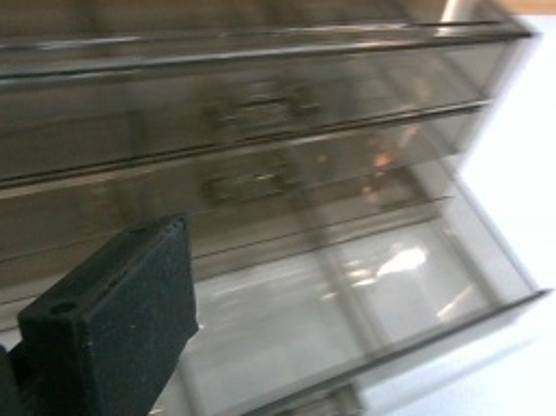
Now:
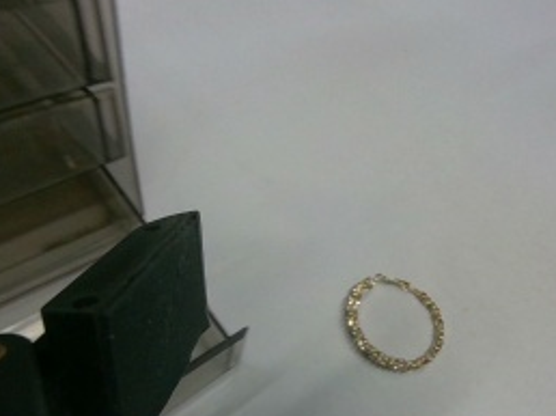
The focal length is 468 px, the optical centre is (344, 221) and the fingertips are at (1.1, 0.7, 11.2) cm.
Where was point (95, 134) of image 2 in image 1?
[452, 136]
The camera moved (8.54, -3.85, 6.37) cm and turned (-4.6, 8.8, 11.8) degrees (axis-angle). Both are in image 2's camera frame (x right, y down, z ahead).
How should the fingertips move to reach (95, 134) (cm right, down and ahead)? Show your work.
In image 1: (452, 136)
Lens distortion: small
Without the rotation = (452, 136) rotated by (4.6, -8.8, -11.8) degrees = (357, 86)
Parallax in x = 357 - 95 = 262 px
Pixels from centre = 357 - 344 = 13 px
Depth = (focal length * move right - pixels from centre * move ahead) / parallax = (468 * 8.54 - 13 * 6.37) / 262 = (3996.72 - 82.81) / 262 = 3913.91 / 262 = 14.9 cm
Right of the camera = (x - centre x) * depth / focal length = (95 - 344) * 14.9 / 468 = -7.9 cm
Down from the camera = (y - centre y) * depth / focal length = (134 - 221) * 14.9 / 468 = -2.8 cm
From the fingertips = (right, down, depth) - fingertips = (-7.9, -2.8, 14.9) - (1.1, 0.7, 11.2) = (-9.0, -3.5, 3.7) cm
Between the fingers? no
